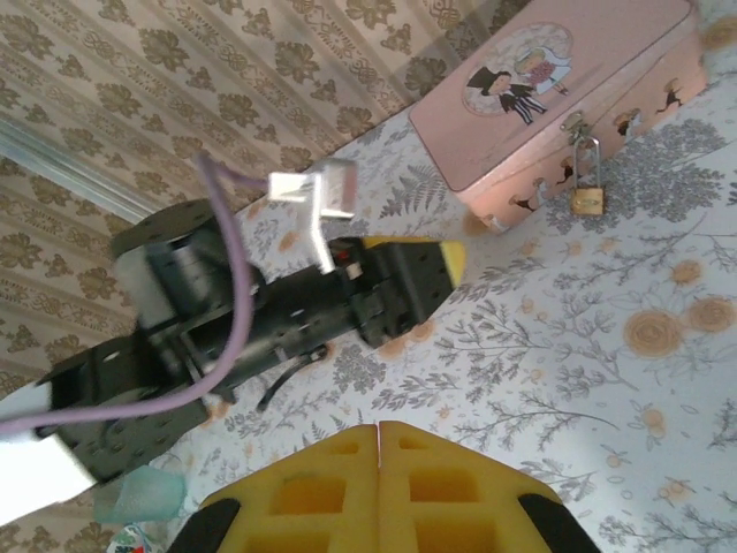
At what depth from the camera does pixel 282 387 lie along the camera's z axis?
0.607 meters

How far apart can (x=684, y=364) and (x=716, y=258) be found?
88 millimetres

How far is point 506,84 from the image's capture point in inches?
17.97

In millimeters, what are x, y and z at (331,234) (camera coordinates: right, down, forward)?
(-63, -64, 693)

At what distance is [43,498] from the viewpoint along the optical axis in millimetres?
252

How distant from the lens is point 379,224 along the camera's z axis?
627 mm

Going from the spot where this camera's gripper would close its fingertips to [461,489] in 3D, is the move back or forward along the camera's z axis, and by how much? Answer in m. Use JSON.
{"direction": "back", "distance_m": 0.021}

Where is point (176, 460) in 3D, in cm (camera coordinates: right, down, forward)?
(-30.4, 28.6, 69.4)

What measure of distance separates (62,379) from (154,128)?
632mm

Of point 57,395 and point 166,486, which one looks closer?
point 57,395

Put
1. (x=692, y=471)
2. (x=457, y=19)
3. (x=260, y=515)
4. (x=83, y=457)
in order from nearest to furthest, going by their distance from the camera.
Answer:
1. (x=260, y=515)
2. (x=83, y=457)
3. (x=692, y=471)
4. (x=457, y=19)

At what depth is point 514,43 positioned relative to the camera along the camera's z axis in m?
0.476

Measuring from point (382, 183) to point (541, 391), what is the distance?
0.386 m

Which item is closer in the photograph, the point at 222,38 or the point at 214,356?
the point at 214,356

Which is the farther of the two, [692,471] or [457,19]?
[457,19]

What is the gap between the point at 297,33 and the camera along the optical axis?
24.78 inches

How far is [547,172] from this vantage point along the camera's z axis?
0.435 metres

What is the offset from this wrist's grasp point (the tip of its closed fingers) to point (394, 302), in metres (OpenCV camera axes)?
(0.014, -0.018, 0.214)

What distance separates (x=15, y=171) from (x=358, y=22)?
0.664 metres

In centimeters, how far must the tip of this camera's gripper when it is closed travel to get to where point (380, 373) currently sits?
42.2

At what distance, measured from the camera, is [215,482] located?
24.07 inches

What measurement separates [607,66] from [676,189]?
0.401ft

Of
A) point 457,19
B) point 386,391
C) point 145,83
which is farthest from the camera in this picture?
point 145,83

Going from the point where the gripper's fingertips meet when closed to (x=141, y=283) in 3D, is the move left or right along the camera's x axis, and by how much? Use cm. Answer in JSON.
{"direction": "left", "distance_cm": 13.1}

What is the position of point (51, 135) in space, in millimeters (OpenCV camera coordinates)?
(-576, -253, 799)

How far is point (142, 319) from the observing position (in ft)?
0.874
